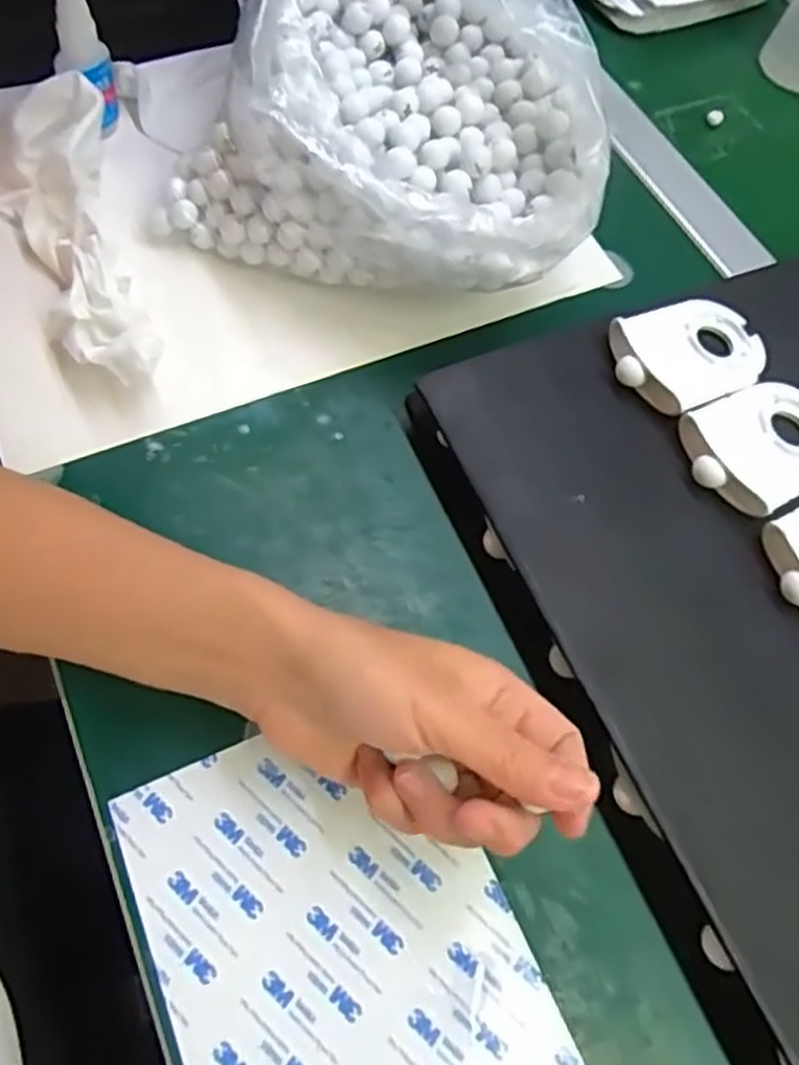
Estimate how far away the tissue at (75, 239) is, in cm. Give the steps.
Endpoints: (56, 75), (130, 386)
True size ~ 17.4 cm
Size in pixels = sqrt((130 - 56)**2 + (386 - 75)**2) = 320 px
Focal length ~ 780 px
Distance = focal length * true size / size in pixels = 780 * 17.4 / 320 = 42.4 cm
